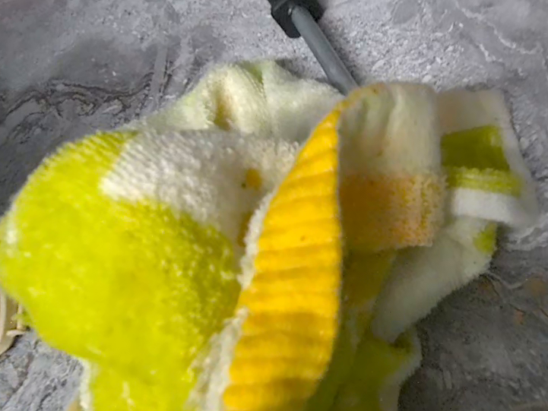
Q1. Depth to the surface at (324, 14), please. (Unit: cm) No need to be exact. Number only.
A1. 23

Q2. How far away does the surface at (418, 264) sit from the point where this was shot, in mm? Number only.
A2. 135

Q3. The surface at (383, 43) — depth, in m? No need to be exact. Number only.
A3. 0.21

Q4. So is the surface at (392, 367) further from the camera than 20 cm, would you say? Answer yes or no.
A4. No.

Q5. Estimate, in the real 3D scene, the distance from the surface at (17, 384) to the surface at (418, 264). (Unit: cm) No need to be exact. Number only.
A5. 20

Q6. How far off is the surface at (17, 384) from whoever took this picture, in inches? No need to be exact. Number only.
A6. 10

